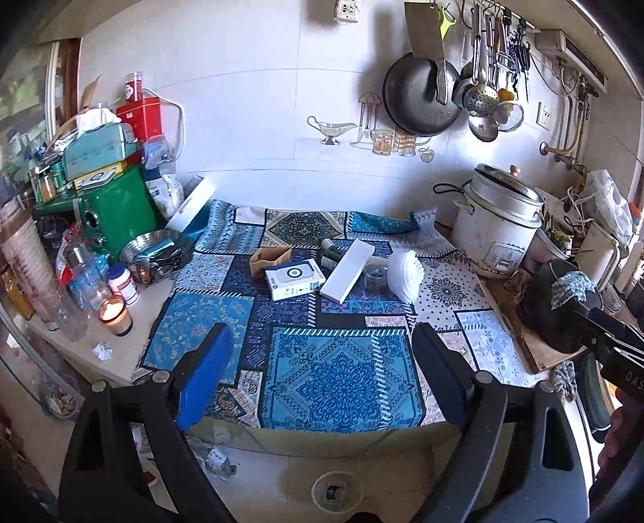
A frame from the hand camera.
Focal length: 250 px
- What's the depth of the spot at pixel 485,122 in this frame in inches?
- Depth: 19.2 in.
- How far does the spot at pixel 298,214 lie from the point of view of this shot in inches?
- Its depth is about 28.2 in.
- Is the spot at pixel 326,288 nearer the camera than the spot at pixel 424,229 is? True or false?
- true
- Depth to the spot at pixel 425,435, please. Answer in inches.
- I'd estimate 21.1 in.
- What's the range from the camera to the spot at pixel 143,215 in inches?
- I'd say 20.9 in.
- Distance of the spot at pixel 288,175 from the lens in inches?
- About 26.5 in.
